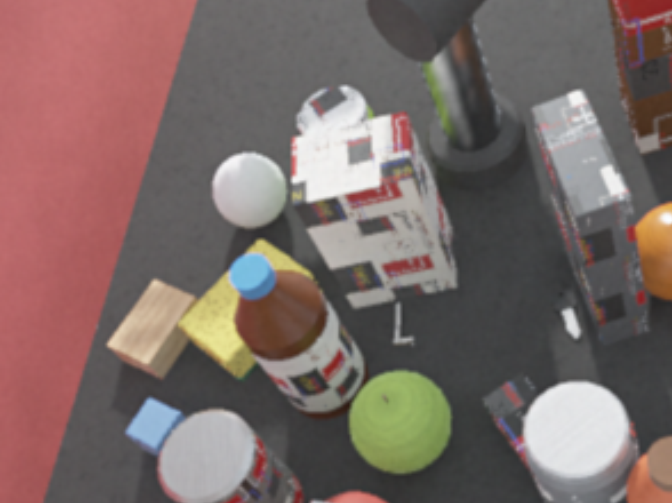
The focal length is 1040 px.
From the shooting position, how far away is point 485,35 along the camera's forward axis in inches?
40.87

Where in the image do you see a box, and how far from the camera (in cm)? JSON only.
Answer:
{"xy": [664, 21], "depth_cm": 78.0}

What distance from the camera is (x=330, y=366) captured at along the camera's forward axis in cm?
79.8

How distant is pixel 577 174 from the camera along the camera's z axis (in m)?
0.69

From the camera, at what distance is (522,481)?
764 mm

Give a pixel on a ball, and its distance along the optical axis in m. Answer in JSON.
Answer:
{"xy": [250, 190], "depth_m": 0.942}

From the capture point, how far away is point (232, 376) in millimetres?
906

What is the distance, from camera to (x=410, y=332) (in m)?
0.87

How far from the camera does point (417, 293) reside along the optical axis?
88.9 cm

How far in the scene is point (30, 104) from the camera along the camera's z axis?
1.17 m
